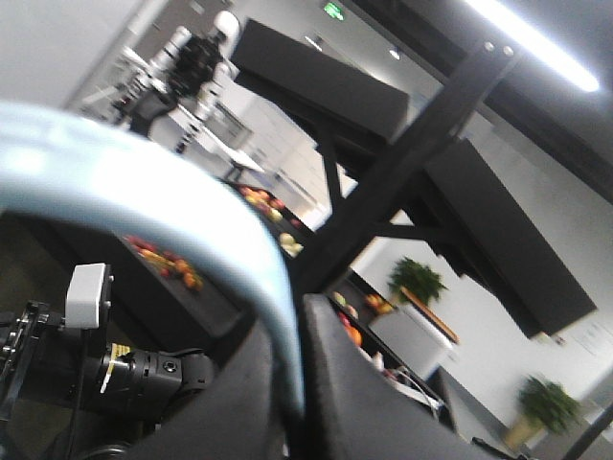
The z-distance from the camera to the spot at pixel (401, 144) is 0.90 m.
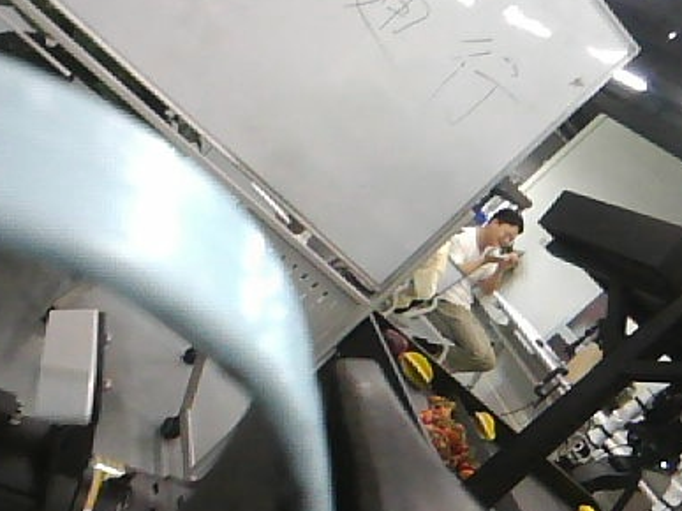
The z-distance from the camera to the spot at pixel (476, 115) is 2.06 m.
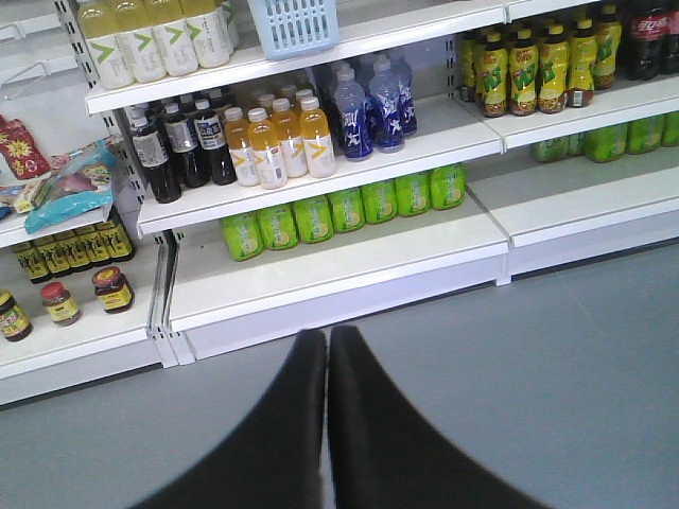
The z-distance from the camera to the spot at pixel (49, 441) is 1.27 m.
